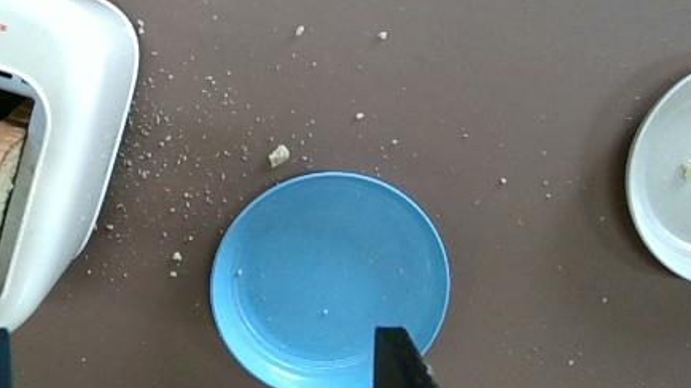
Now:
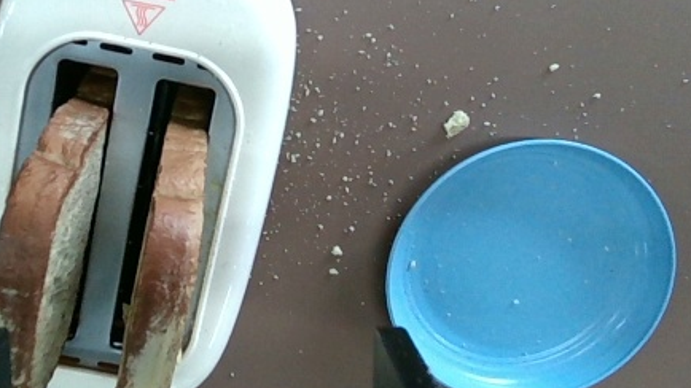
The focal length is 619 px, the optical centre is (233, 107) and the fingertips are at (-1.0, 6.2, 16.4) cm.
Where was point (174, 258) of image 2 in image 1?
out of view
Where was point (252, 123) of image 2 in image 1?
[58, 125]
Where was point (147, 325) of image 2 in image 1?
out of view
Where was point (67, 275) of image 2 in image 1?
out of view
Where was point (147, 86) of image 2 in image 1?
out of view
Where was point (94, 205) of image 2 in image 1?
out of view
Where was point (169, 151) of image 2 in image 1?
out of view
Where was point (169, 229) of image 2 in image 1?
out of view
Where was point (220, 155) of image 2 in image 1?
[34, 147]
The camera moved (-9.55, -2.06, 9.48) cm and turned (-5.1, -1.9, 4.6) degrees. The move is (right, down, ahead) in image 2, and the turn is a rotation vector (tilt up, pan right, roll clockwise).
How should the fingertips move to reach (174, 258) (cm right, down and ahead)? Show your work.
Match in image 1: out of view, so can't triangulate
Depth ≈ 19.7 cm
Right of the camera = (x − centre x) × depth ÷ focal length = (174 − 233) × 19.7 ÷ 619 = -1.9 cm
Down from the camera = (y − centre y) × depth ÷ focal length = (258 − 107) × 19.7 ÷ 619 = 4.8 cm
From the fingertips = (right, down, depth) − fingertips = (-1.9, 4.8, 19.7) − (-1.0, 6.2, 16.4) = (-0.9, -1.4, 3.3) cm
Between the fingers? no
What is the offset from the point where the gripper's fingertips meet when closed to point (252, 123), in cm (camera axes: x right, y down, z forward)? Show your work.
Match in image 1: (58, 125)
Lens distortion: small
With the camera's turn undone = (58, 125) rotated by (5.1, 1.9, -4.6) degrees = (80, 83)
Parallax in x = 80 − 252 = -172 px
Pixels from centre = 80 − 233 = -153 px
Depth = (focal length × move right − pixels from centre × move ahead) ÷ parallax = (619 × (-9.55) − (-153) × 9.48) ÷ (-172) = (-5911.45 − (-1450.44)) ÷ (-172) = -4461.01 ÷ (-172) = 25.9 cm
Right of the camera = (x − centre x) × depth ÷ focal length = (252 − 233) × 25.9 ÷ 619 = 0.8 cm
Down from the camera = (y − centre y) × depth ÷ focal length = (123 − 107) × 25.9 ÷ 619 = 0.7 cm
From the fingertips = (right, down, depth) − fingertips = (0.8, 0.7, 25.9) − (-1.0, 6.2, 16.4) = (1.8, -5.5, 9.5) cm
Between the fingers? no
